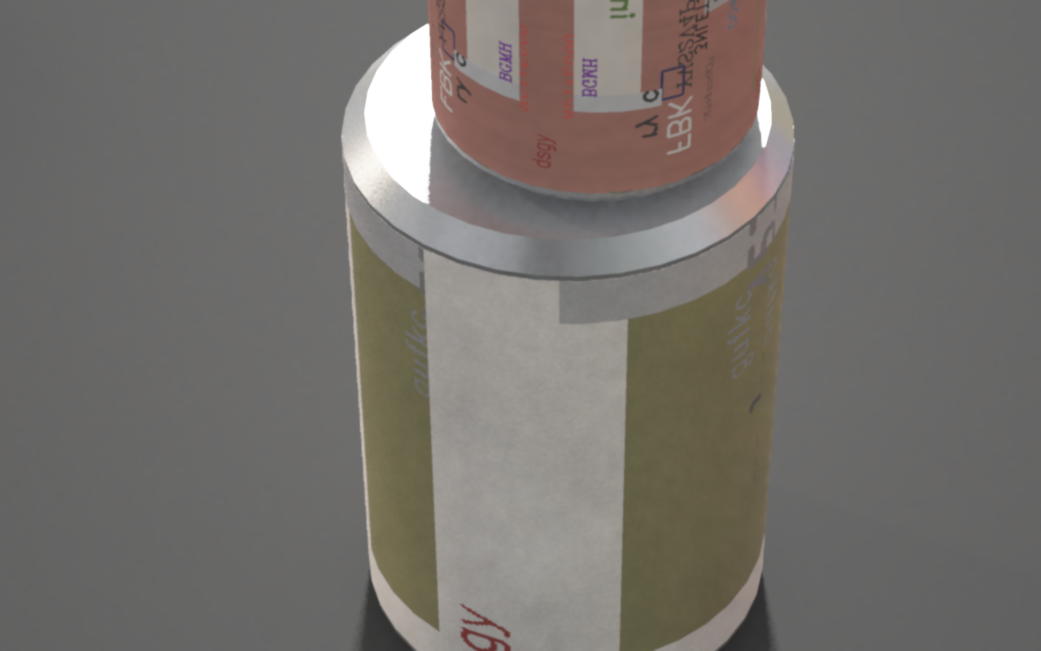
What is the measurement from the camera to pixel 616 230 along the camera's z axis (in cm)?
42.2

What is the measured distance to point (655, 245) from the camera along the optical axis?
0.422 metres

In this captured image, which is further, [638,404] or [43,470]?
[43,470]

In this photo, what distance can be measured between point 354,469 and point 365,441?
0.057 m

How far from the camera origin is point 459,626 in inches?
19.00

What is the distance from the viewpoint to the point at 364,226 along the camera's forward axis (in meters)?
0.439

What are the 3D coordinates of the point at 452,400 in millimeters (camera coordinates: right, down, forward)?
(-11, 12, 445)

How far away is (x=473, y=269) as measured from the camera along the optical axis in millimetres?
423

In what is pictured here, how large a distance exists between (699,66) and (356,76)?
0.232 metres

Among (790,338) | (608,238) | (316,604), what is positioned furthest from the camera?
(790,338)

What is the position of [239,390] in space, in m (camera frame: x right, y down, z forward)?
(-0.057, 0.013, 0.555)

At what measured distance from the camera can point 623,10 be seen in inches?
15.64

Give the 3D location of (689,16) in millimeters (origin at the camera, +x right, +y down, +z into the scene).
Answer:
(25, -45, 402)

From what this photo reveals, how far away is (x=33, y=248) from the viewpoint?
588 millimetres

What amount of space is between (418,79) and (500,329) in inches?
1.90

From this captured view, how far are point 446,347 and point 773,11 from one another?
23.7 centimetres

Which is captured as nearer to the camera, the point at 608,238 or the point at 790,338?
the point at 608,238

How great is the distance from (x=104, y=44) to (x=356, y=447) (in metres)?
0.149

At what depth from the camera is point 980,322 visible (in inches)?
22.37

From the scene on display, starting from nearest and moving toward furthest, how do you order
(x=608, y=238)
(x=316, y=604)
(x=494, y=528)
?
(x=608, y=238), (x=494, y=528), (x=316, y=604)

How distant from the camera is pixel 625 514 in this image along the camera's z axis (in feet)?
1.500

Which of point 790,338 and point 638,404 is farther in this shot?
point 790,338

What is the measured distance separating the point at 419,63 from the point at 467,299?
1.87 inches
